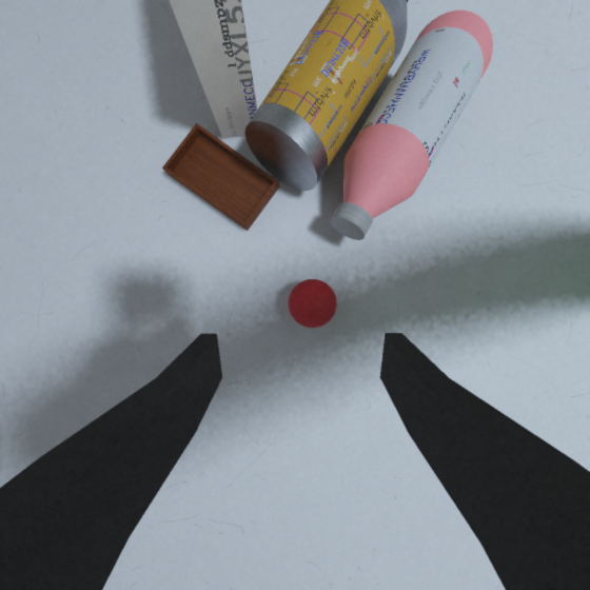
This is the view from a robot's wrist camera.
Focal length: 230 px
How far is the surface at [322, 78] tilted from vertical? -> 82°
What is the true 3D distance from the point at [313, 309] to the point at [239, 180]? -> 14 centimeters
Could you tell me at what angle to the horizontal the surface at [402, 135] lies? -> 3°
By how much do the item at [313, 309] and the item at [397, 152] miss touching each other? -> 4 centimeters
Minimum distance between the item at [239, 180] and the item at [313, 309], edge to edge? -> 7 centimeters
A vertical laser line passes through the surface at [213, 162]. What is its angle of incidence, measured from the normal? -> 0°
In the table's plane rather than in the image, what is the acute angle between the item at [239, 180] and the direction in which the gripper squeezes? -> 36°
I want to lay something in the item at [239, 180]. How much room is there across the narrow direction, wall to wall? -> 4 centimeters
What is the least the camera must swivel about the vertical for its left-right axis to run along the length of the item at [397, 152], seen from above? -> 59°
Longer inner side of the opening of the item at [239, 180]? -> 8 centimeters
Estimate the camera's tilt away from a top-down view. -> 3°
